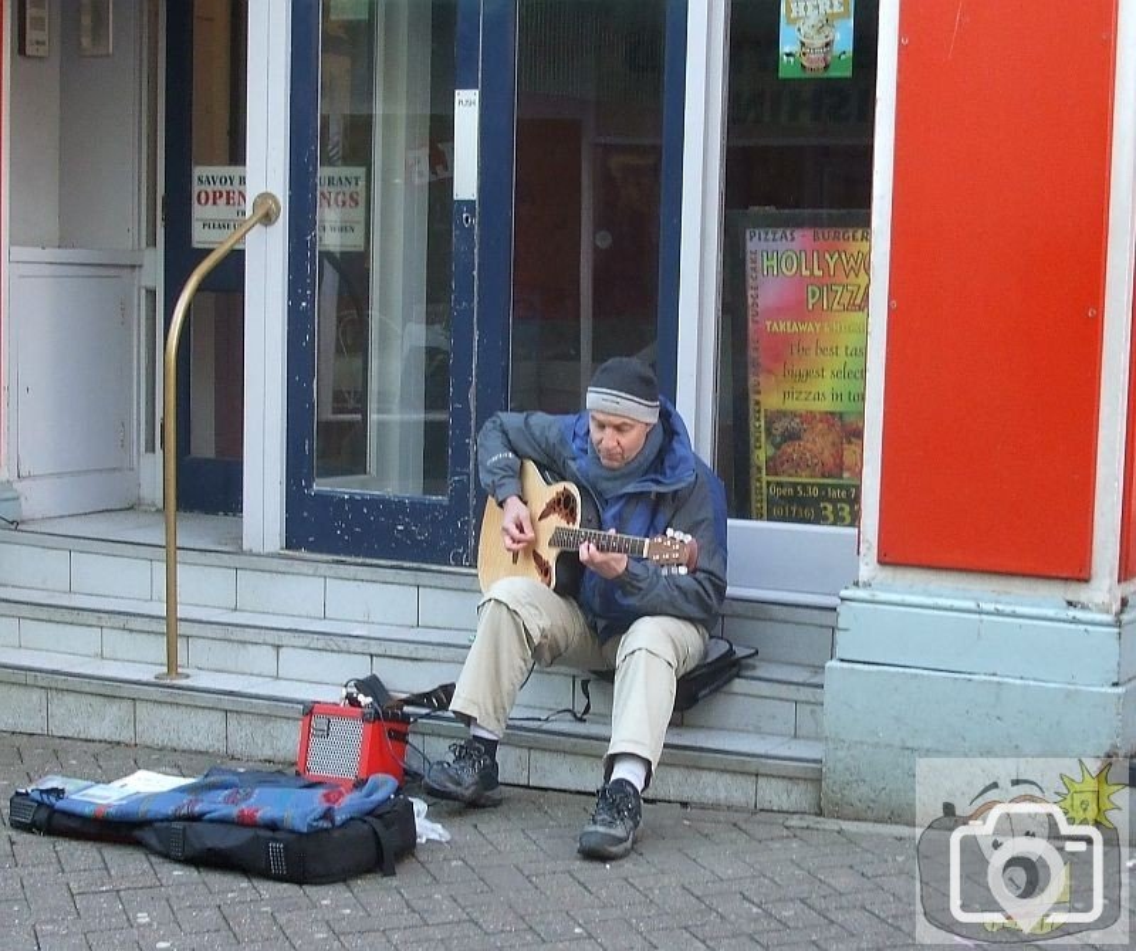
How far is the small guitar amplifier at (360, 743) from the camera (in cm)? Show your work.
Edge pixels: (298, 743), (408, 743)
True span ≈ 31.2 cm
Span in the image = 408 - 298 = 110 px
Focal length ≈ 1990 px
Distance = focal length × true span / span in the image = 1990 × 31.2 / 110 = 564.4 cm
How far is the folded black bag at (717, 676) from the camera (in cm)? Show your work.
Edge pixels: (737, 645), (674, 711)
True span ≈ 26.2 cm
Span in the image = √((737 - 674)² + (711 - 645)²) = 91 px
Distance = focal length × true span / span in the image = 1990 × 26.2 / 91 = 572.9 cm
